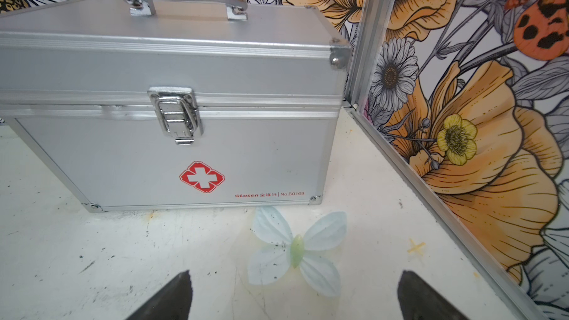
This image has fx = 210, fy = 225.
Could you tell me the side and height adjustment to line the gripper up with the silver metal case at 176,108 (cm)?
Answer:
Left: 8 centimetres, then up: 5 centimetres
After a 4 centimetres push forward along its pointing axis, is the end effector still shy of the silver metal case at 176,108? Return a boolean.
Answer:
True
